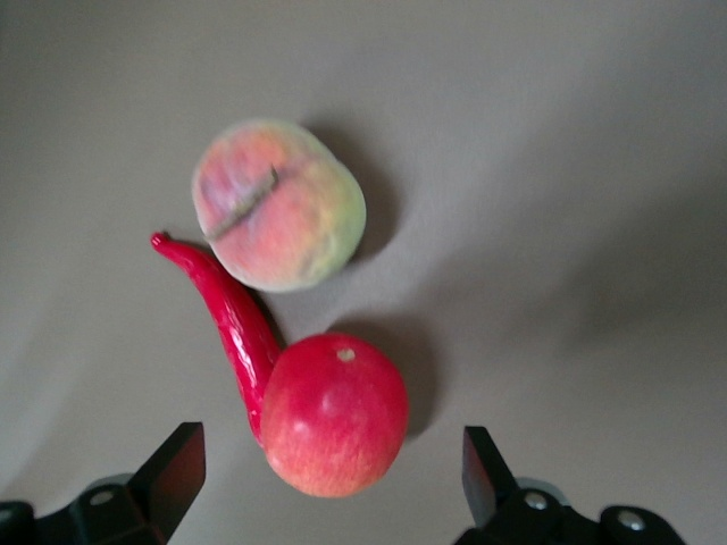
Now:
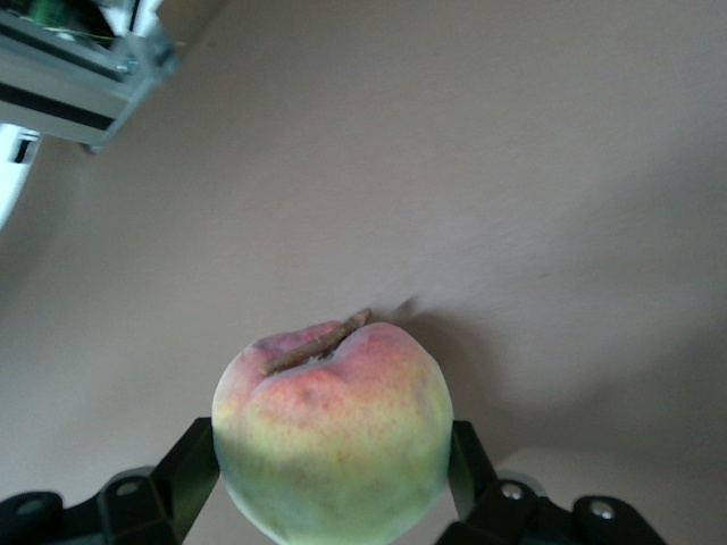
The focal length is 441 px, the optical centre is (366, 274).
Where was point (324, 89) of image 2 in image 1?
out of view
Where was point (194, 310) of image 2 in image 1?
[172, 73]
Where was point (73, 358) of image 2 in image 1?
[64, 172]
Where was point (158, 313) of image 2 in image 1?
[138, 92]
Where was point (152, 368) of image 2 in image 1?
[145, 143]
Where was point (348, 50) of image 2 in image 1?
out of view
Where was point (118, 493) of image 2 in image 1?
on the gripper
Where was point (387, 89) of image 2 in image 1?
out of view
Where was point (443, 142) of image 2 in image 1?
out of view
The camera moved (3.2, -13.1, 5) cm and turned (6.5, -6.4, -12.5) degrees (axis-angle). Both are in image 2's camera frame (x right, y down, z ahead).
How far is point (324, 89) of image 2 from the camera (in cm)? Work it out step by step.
In image 1: out of view, so can't triangulate
Estimated depth: about 20.7 cm
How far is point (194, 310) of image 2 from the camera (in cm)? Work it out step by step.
In image 1: (172, 73)
Lens distortion: small
Corrected for the turn = (172, 73) rotated by (-6.5, 6.4, 12.5) degrees = (274, 108)
Shift in y = 108 - 310 = -202 px
Pixels from centre = 108 - 274 = -166 px
Depth = (focal length * move down - pixels from centre * move ahead) / shift = (441 * (-13.1) - (-166) * 5) / (-202) = (-5777.1 - (-830)) / (-202) = -4947.1 / (-202) = 24.5 cm
